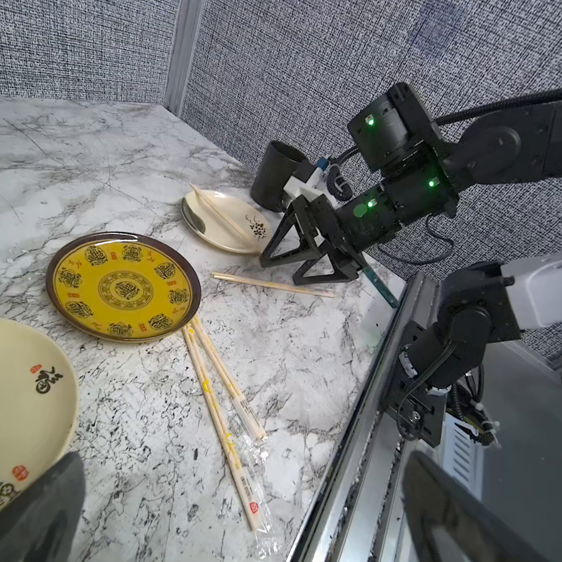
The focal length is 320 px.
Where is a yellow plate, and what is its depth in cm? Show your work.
Location: (123, 287)
Edges: (46, 280), (200, 294)
Size in the image = sqrt((200 - 46)**2 + (294 - 280)**2) = 155 px
True size ~ 14.6 cm
Distance from the camera = focal length * true size / size in the image = 320 * 14.6 / 155 = 30.1 cm
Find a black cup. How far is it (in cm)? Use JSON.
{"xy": [282, 158], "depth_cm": 54.4}
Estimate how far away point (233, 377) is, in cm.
30.9
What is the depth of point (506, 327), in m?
0.30
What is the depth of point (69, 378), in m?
0.24
